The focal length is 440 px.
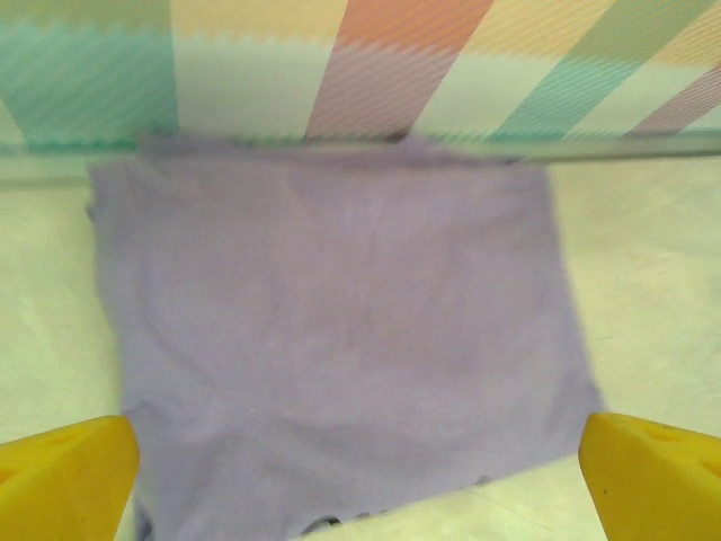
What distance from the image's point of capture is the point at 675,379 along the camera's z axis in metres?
0.354

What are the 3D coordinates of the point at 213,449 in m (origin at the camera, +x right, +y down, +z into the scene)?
(-0.075, 0.094, 0.234)

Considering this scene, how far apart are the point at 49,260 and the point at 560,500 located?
1.128 feet

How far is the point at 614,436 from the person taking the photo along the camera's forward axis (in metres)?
0.083

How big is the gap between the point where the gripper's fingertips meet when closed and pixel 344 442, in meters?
0.176

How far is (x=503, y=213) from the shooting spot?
1.142ft

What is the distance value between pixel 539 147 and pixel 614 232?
10.1cm

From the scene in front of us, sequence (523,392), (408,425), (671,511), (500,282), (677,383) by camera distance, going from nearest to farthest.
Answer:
1. (671,511)
2. (408,425)
3. (523,392)
4. (500,282)
5. (677,383)

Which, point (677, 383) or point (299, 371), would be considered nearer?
point (299, 371)

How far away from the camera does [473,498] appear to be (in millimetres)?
270

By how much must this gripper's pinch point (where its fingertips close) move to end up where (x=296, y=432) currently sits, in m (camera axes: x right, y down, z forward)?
(-0.033, 0.056, 0.157)

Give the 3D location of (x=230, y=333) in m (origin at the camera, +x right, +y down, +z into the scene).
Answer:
(-0.072, 0.035, 0.256)

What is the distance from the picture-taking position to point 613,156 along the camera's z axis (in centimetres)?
43.0

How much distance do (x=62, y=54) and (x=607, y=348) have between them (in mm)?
401

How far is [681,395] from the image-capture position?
350 mm

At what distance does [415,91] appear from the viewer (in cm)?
31.2

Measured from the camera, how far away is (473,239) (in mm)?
333

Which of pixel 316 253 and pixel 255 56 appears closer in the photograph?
pixel 255 56

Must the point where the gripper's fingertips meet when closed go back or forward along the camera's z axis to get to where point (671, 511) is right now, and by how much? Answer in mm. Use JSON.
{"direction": "back", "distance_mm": 24}

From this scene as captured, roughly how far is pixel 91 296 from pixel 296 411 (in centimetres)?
13.0

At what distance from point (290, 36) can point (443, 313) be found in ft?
0.642

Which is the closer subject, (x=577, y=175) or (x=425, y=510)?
(x=425, y=510)

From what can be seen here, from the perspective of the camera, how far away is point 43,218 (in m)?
0.245

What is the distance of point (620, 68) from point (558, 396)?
0.853 feet

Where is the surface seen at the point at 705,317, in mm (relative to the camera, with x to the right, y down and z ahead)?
(312, 40, 389)

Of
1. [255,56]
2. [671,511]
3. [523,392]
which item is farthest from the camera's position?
[523,392]

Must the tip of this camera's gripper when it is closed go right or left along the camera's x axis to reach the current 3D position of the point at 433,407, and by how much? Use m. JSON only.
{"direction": "right", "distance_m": 0.049}
